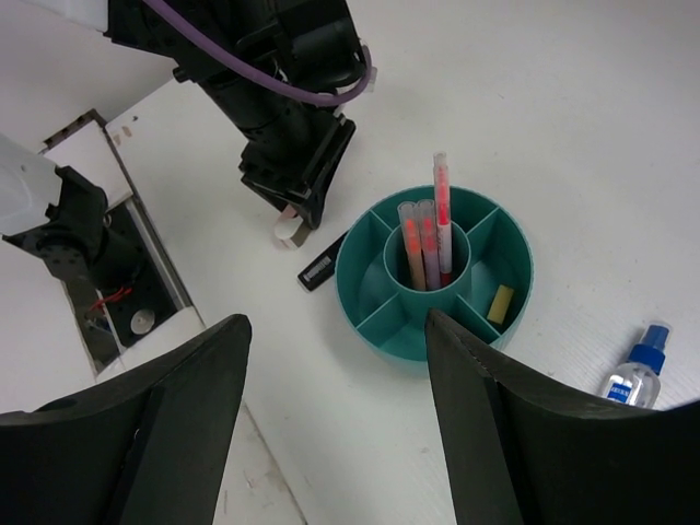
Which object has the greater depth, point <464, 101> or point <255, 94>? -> point <464, 101>
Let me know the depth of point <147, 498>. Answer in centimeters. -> 7.5 cm
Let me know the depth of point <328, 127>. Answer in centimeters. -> 39.9 cm
